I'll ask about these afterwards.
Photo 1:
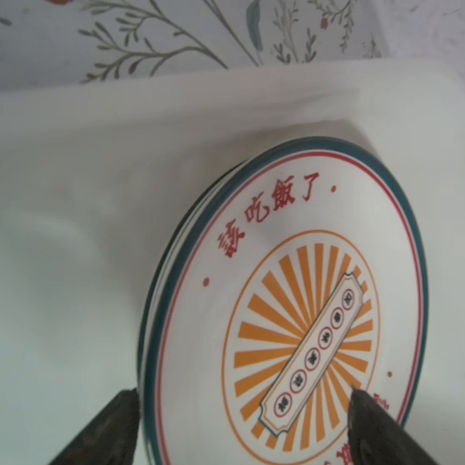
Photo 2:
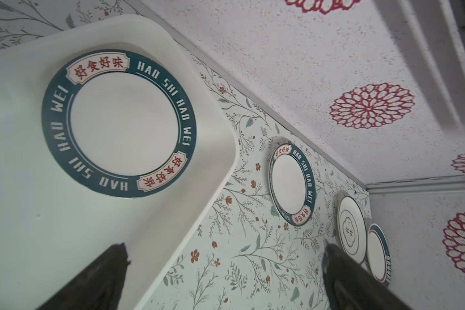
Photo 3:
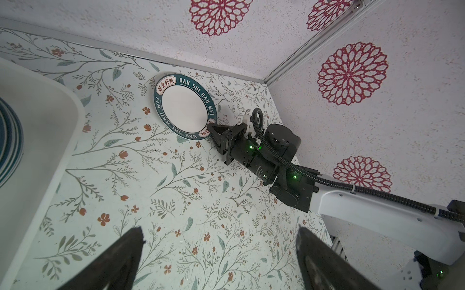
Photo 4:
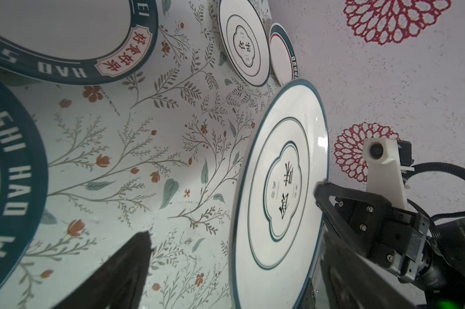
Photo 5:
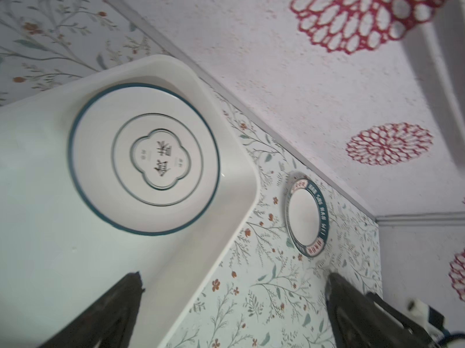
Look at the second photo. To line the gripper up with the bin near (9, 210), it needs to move 21.5cm left.
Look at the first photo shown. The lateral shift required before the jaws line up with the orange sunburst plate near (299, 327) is 3.0cm right.
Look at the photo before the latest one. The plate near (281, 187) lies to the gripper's right.
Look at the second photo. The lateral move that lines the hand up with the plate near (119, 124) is 13.2cm left.
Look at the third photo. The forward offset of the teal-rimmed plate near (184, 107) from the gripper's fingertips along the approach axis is 36.0cm.
